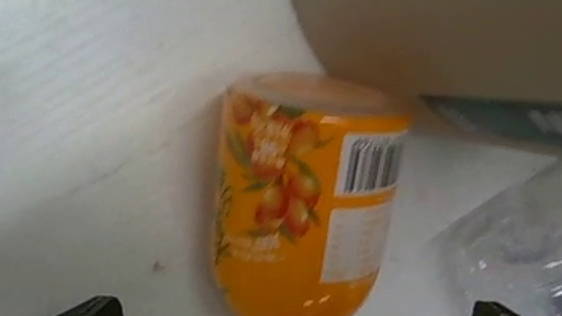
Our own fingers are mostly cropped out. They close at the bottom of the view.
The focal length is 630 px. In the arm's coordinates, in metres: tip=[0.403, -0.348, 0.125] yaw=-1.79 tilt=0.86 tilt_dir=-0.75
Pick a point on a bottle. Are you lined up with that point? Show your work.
Bottle: at (312, 142)
Going straight down, the gripper lands at: (160, 244)
Error right in the image ≈ 0.026 m
Error up in the image ≈ 0.040 m
Image right, in the arm's axes = (cos(yaw), sin(yaw)) = (cos(-1.79), sin(-1.79)) = (-0.217, -0.976)
Image up, in the arm's axes = (-sin(yaw), cos(yaw)) = (0.976, -0.217)
Move = error right × image right + error up × image up = 0.026 × (-0.217, -0.976) + 0.040 × (0.976, -0.217) = (0.033, -0.034) m
Goal = tip + move = (0.403, -0.348) + (0.033, -0.034) = (0.436, -0.382) m
Length of the move = √(0.033² + (-0.034)²) = 0.047 m
Lined up (within 0.02 m)? 0.047 ≥ 0.02, so no
